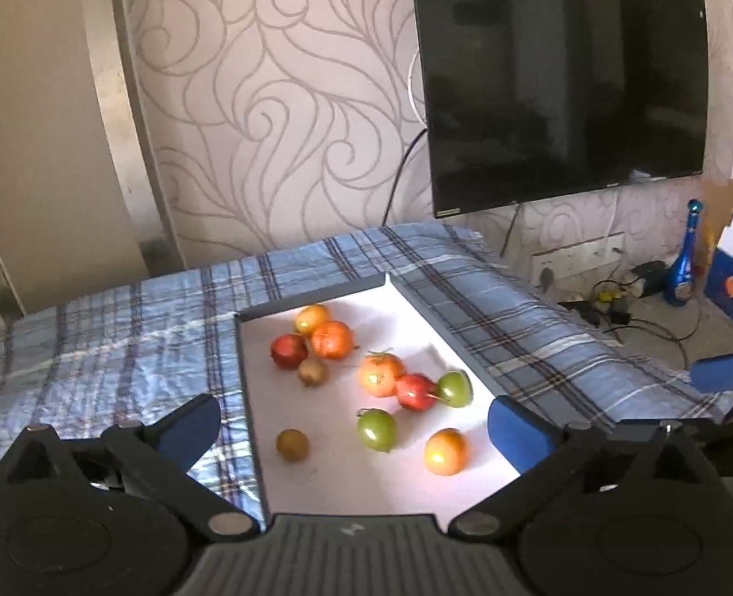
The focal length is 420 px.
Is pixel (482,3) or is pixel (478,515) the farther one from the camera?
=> pixel (482,3)
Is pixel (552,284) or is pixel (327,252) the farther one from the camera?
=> pixel (552,284)
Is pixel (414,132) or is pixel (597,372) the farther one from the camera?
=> pixel (414,132)
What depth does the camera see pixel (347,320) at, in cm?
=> 43.7 cm
